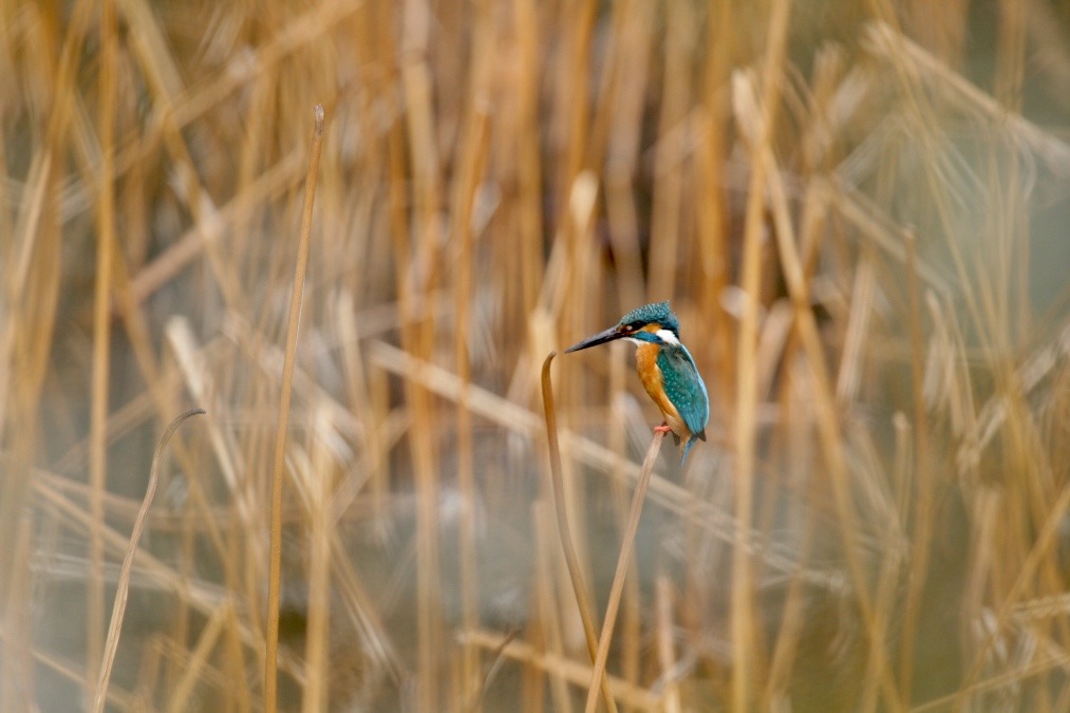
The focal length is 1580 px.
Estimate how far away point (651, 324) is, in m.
0.98
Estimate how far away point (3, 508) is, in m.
1.43
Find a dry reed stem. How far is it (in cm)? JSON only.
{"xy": [281, 433], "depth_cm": 104.7}
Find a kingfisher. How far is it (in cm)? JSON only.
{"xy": [663, 371], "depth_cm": 99.7}
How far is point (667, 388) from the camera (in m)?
1.00
